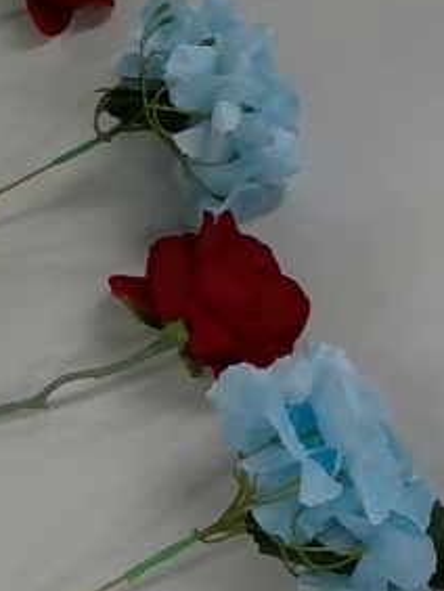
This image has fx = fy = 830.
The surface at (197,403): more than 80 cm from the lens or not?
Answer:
no
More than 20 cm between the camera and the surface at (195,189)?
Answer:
yes
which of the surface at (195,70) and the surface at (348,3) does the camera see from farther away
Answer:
surface at (348,3)
